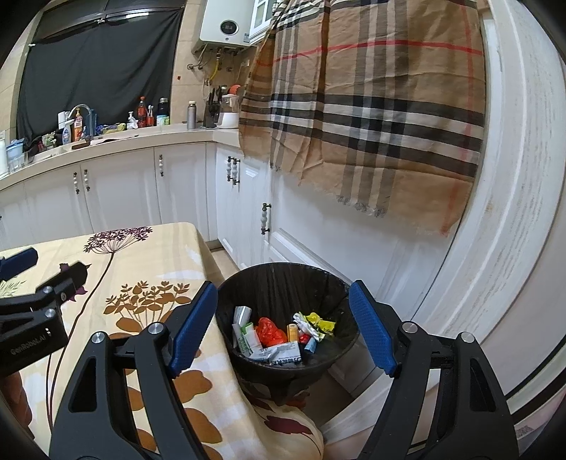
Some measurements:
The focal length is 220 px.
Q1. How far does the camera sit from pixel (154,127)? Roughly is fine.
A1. ~131 cm.

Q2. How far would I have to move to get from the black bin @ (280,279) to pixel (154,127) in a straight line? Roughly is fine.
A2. ~155 cm.

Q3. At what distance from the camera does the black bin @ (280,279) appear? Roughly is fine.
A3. ~48 cm.

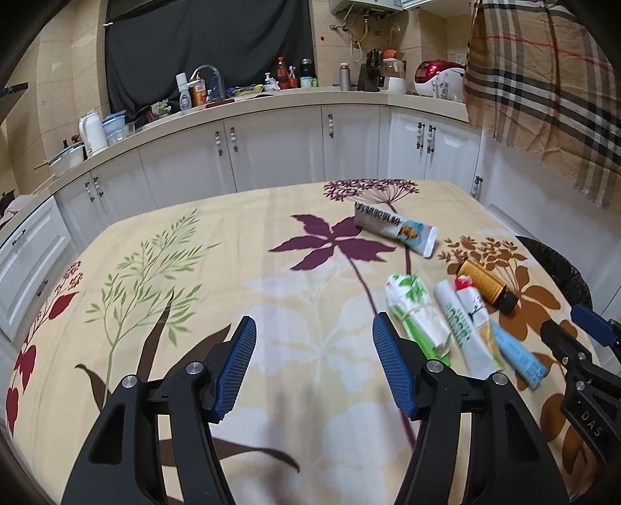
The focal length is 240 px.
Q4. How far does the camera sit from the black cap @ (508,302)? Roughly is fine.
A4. ~16 cm.

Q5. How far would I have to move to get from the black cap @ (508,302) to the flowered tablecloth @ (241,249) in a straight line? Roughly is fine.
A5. ~29 cm.

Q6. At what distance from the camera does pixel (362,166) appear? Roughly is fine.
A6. ~115 cm.

